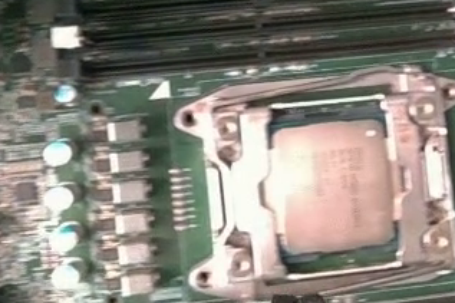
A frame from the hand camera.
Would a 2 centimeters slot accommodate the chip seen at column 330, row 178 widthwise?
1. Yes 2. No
2.
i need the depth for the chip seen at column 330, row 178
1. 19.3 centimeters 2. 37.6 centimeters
1.
